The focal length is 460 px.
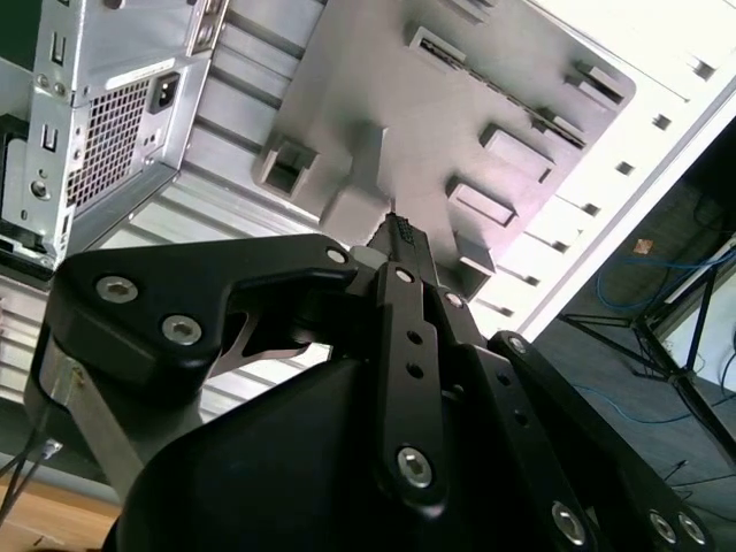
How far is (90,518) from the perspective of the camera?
842 millimetres

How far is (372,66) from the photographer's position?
1.041 feet

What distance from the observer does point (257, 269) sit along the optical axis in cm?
9.8

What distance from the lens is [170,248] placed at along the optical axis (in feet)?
0.30

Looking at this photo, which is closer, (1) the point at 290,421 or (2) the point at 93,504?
(1) the point at 290,421

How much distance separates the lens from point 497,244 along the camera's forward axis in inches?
15.19

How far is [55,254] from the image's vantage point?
0.726ft

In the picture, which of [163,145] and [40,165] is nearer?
[40,165]

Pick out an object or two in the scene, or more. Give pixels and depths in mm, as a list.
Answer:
- plate (403, 102): 329 mm

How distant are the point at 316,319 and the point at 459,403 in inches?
1.58

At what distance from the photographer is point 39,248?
22.0cm

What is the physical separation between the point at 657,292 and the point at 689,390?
0.36m

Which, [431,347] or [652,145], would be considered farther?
[652,145]

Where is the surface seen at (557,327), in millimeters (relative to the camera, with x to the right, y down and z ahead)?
(609, 175, 1451)

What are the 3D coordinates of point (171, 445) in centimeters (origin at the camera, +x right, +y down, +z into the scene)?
(-2.6, 2.3, 6.1)

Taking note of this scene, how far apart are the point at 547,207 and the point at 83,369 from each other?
0.36 m

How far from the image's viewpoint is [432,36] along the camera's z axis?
285mm

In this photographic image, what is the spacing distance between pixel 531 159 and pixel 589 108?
52mm
